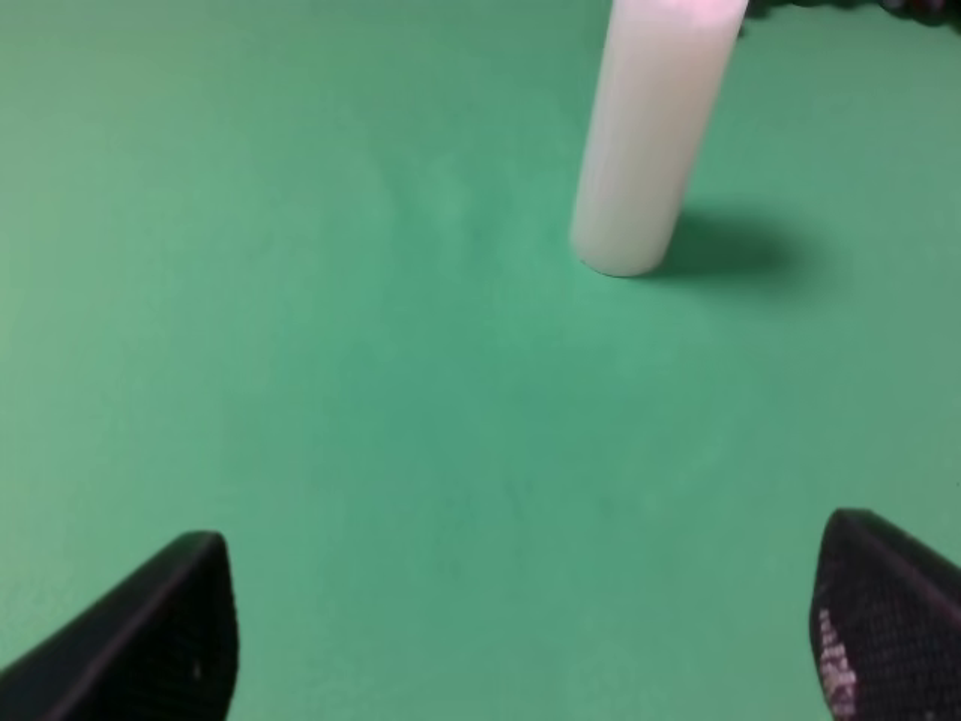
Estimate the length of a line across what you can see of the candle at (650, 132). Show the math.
Real size ≈ 4.4 cm
Edges: (591, 121), (700, 142)
Size in the image = sqrt((700 - 591)^2 + (142 - 121)^2) = 111 px
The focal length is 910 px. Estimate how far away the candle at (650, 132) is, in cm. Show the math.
Depth = focal length * real size / size in the image = 910 * 4.4 / 111 = 36.1 cm
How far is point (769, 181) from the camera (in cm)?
46.5
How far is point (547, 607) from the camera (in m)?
0.319
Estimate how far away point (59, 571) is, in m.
0.323
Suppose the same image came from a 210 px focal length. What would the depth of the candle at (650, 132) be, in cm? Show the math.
Depth = focal length * real size / size in the image = 210 * 4.4 / 111 = 8.3 cm
